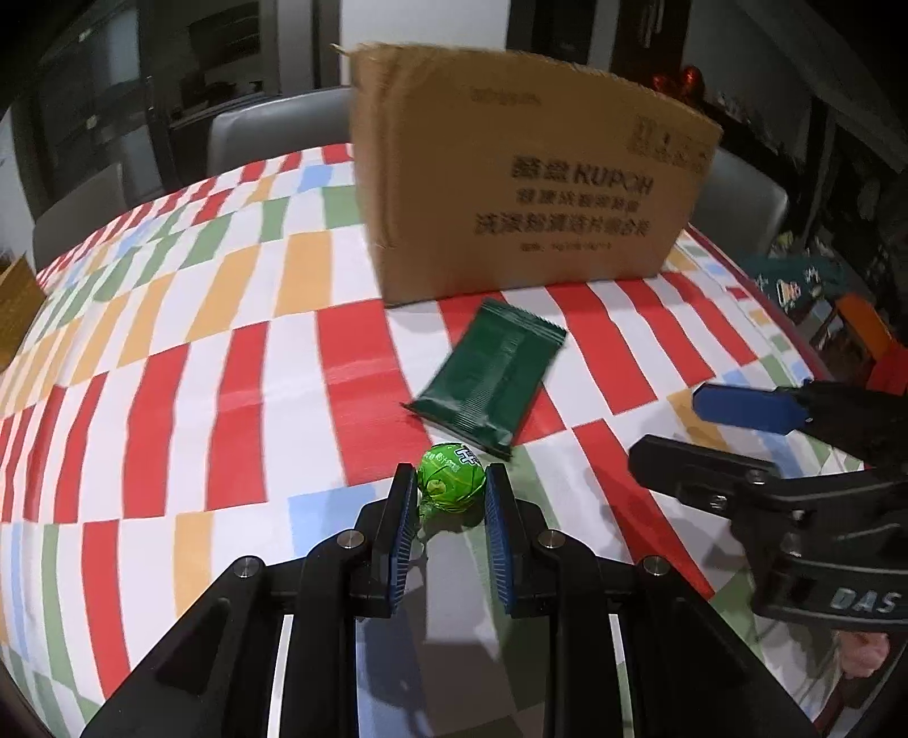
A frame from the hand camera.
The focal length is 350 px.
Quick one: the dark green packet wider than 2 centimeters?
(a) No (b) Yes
b
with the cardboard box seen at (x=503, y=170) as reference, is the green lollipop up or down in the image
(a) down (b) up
a
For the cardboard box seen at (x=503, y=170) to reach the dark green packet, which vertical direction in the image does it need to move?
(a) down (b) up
a
